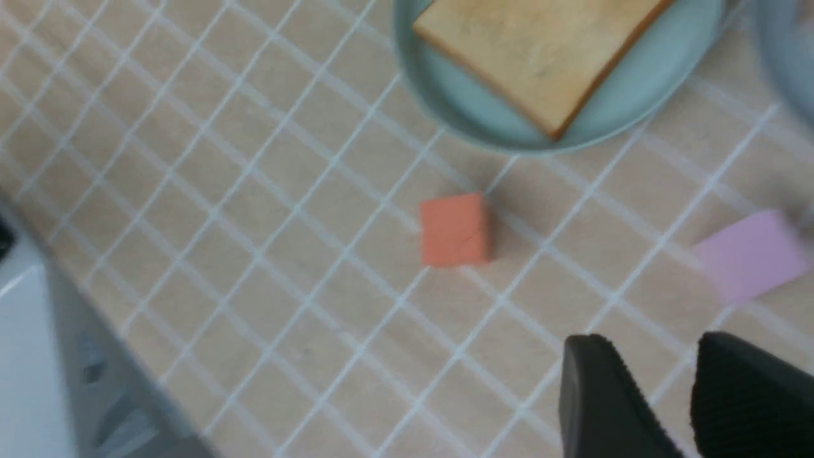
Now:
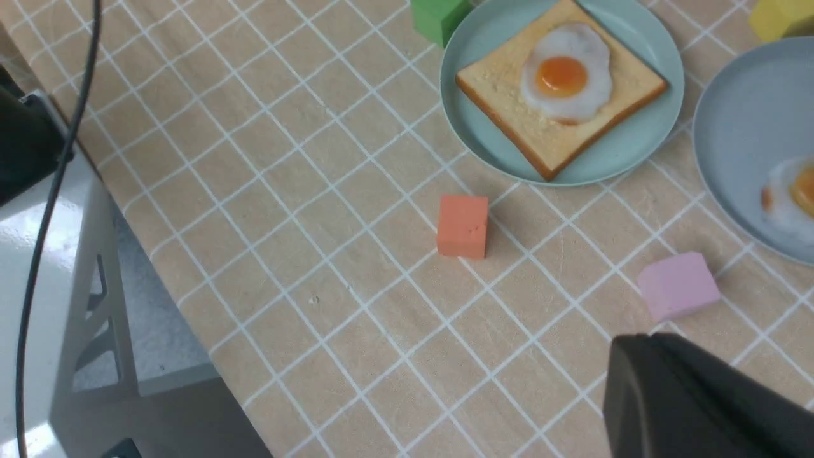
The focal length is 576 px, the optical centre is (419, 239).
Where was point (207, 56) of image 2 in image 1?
[129, 78]
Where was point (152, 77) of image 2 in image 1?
[79, 122]
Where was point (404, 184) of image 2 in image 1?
[379, 186]
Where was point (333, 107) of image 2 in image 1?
[280, 105]
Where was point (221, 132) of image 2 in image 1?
[163, 169]
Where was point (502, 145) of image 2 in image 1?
[487, 107]
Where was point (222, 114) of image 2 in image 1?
[158, 147]
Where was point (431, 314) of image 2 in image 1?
[439, 345]
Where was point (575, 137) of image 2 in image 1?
[582, 73]
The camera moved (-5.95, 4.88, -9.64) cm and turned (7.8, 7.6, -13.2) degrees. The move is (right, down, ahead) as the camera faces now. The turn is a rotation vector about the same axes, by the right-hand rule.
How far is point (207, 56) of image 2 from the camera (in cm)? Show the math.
Same point in image 1: (129, 78)
Lens distortion: small
Corrected for the turn = (129, 78) rotated by (-7.8, -7.6, 13.2) degrees = (78, 78)
Disparity in x = 78 - 207 = -129 px
Pixels from centre = 78 - 419 = -341 px
Depth = (focal length * move right - pixels from centre * move ahead) / disparity = (576 * (-5.95) - (-341) * (-9.64)) / (-129) = (-3427.2 - 3287.24) / (-129) = -6714.44 / (-129) = 52.0 cm
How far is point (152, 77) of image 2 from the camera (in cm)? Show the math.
Same point in image 1: (79, 122)
Lens distortion: small
Corrected for the turn = (79, 122) rotated by (-7.8, -7.6, 13.2) degrees = (9, 107)
Disparity in x = 9 - 152 = -143 px
Pixels from centre = 9 - 419 = -410 px
Depth = (focal length * move right - pixels from centre * move ahead) / disparity = (576 * (-5.95) - (-410) * (-9.64)) / (-143) = (-3427.2 - 3952.4) / (-143) = -7379.6 / (-143) = 51.6 cm
